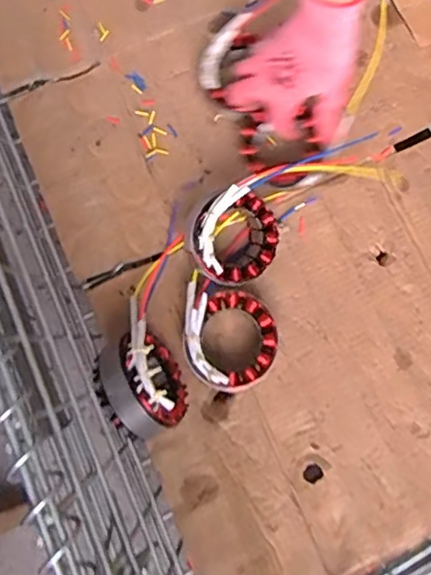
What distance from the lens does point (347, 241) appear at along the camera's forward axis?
59.3cm

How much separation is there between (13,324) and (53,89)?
12.50 inches

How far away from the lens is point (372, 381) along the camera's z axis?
579 millimetres

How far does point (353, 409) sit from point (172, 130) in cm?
33.1

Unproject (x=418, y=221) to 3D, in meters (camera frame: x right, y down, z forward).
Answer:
(0.209, -0.070, 0.593)

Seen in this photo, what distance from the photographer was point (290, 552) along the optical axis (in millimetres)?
564

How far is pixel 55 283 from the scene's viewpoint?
521 millimetres

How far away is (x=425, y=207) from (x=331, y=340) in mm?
168

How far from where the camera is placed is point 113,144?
604mm

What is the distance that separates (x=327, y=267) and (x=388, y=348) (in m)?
0.10

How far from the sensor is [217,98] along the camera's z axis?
1.863ft

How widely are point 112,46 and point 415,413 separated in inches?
19.13

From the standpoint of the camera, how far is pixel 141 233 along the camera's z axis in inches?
23.31

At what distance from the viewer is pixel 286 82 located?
49.3 cm

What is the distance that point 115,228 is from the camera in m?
0.59

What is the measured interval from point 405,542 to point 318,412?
13.1 centimetres

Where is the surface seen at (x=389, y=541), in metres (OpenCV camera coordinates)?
(0.156, 0.219, 0.563)

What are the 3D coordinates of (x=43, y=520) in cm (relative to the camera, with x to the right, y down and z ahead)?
(-8.7, 11.6, 33.3)
